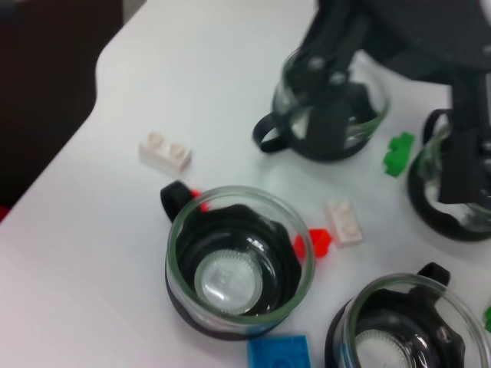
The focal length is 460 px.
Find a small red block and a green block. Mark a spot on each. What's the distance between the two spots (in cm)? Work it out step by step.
Small red block: at (321, 238), depth ≈ 28.3 cm
Green block: at (396, 160), depth ≈ 32.8 cm
Offset in the image plane ≈ 7.7 cm
Depth offset = 32.8 - 28.3 = 4.5 cm
Distance = sqrt(offset in the image plane^2 + depth offset^2) = sqrt(7.7^2 + 4.5^2) = 8.9 cm
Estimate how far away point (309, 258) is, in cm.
24.6
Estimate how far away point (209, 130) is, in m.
0.326
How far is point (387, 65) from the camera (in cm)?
21.4
